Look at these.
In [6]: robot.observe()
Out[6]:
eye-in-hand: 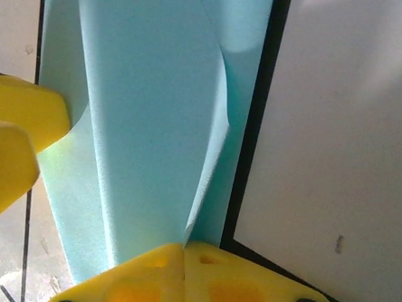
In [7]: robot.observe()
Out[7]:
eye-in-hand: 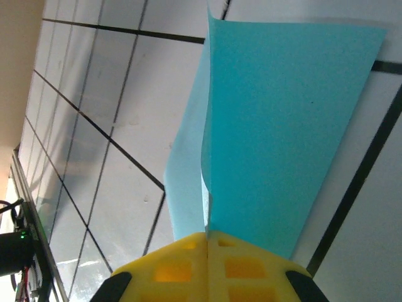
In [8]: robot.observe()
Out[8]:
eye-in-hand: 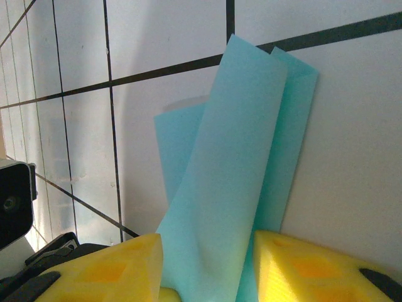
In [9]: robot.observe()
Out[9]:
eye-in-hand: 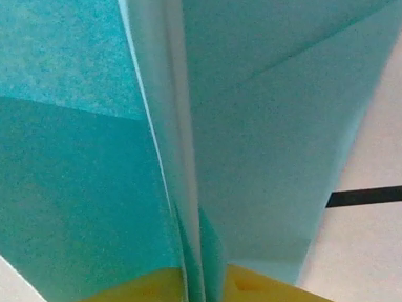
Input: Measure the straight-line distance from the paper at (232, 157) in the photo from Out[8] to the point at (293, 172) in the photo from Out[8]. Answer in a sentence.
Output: I get 21mm.
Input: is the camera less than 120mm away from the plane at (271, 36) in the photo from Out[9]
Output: Yes
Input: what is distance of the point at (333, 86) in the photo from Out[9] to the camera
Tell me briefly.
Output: Around 90mm.
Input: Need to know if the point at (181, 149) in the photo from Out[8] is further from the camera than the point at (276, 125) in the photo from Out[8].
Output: Yes
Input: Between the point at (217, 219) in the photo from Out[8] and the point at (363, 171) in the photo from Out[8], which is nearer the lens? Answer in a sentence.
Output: The point at (363, 171) in the photo from Out[8] is the nearer one.
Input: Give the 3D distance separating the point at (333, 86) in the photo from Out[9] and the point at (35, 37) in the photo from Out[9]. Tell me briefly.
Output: Looks like 65mm.
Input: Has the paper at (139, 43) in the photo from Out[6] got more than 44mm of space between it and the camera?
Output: Yes
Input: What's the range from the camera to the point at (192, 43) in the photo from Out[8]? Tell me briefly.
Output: Looks like 107mm.
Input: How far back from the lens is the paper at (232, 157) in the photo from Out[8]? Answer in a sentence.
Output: It's about 87mm away.
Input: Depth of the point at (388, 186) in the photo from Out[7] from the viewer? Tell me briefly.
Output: 85mm or so.
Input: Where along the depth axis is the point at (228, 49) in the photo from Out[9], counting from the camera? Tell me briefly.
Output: Somewhere near 88mm.
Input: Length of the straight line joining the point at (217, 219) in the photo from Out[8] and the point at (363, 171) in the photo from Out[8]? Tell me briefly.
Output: Approximately 50mm.
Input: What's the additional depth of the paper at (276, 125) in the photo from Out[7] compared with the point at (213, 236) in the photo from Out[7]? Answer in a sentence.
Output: The gap is 30mm.
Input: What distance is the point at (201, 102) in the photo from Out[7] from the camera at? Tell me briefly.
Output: Maybe 153mm.
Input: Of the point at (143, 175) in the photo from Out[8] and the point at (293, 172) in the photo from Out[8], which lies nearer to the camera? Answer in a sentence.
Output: The point at (293, 172) in the photo from Out[8] is in front.
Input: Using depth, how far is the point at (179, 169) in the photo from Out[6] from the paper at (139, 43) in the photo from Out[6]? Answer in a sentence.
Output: The distance is about 36mm.
